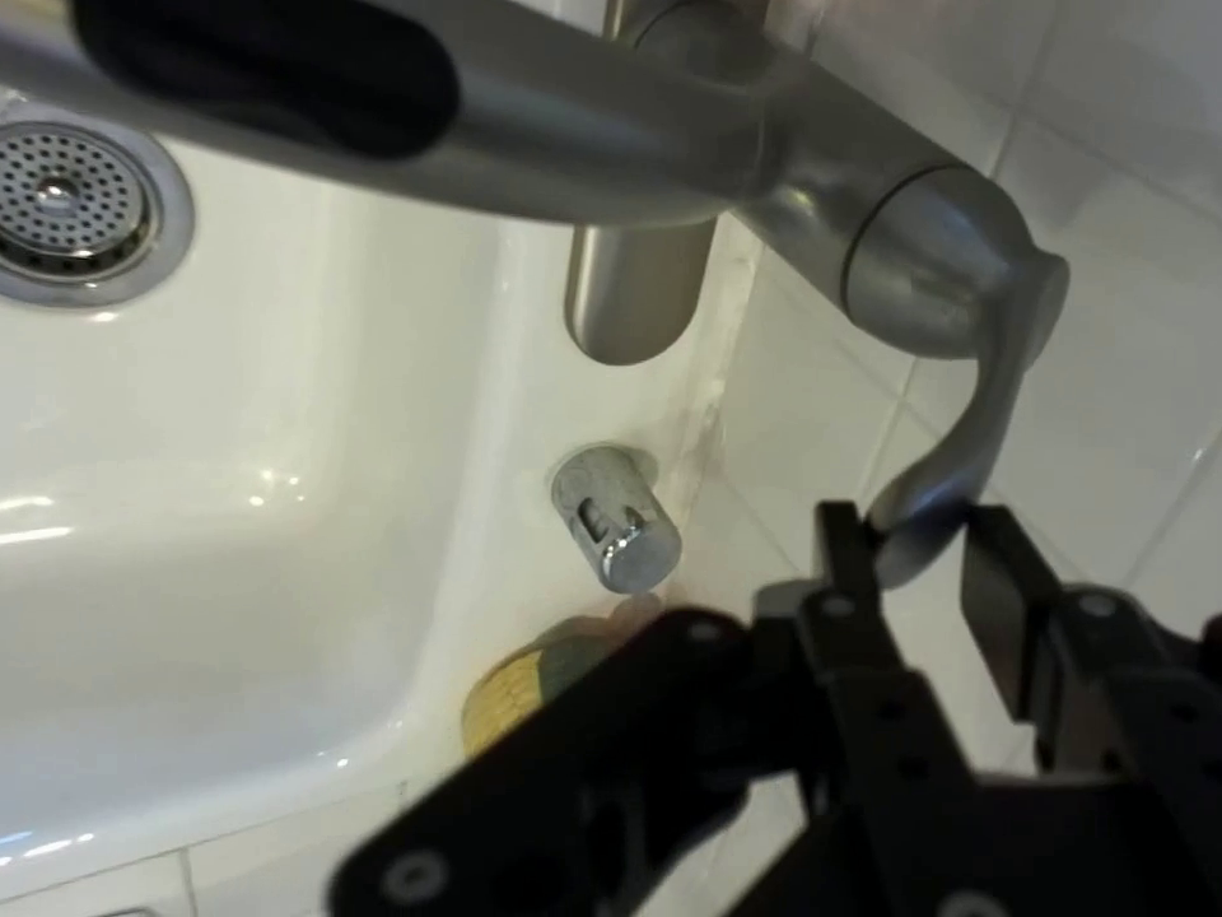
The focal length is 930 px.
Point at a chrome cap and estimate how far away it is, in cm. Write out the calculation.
Location: (616, 521)
Edge pixels: (575, 455), (657, 584)
Size in pixels = sqrt((657 - 575)^2 + (584 - 455)^2) = 153 px
Physical size: about 7.6 cm
Depth = focal length * physical size / size in pixels = 930 * 7.6 / 153 = 46.2 cm
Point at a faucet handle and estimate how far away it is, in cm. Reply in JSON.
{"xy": [996, 395], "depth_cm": 19.3}
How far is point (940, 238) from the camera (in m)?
0.23
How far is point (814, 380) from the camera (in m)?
0.41
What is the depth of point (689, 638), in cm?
11.7
